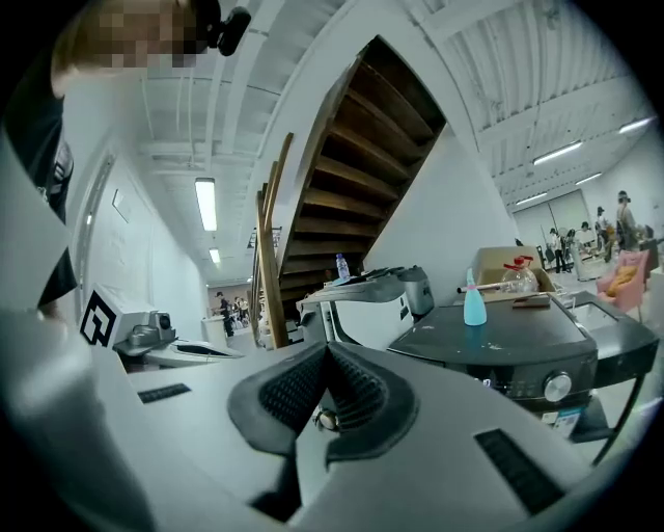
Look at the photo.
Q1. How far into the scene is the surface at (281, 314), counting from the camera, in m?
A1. 1.601 m

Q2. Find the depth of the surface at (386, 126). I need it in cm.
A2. 103.8 cm

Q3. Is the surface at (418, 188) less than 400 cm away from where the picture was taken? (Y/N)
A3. Y

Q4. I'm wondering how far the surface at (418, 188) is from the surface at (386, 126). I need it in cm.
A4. 84.5 cm

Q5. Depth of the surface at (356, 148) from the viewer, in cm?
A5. 110.0 cm

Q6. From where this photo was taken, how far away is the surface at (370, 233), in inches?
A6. 79.0 in

